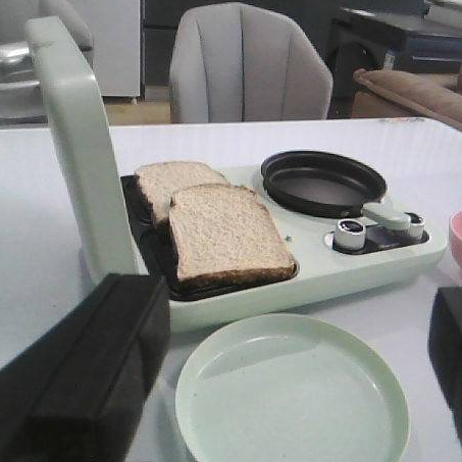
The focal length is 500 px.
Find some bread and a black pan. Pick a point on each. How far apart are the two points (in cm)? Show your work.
Bread: pixel (228, 244), depth ≈ 47.4 cm
Black pan: pixel (319, 184), depth ≈ 67.7 cm
Difference in the image plane ≈ 11.2 cm
Depth difference = 67.7 − 47.4 = 20.3 cm
Straight-line distance = √(difference in the image plane² + depth difference²) = √(11.2² + 20.3²) = 23.2 cm
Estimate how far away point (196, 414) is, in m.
0.39
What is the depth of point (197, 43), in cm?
137.3
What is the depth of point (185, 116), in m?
1.34
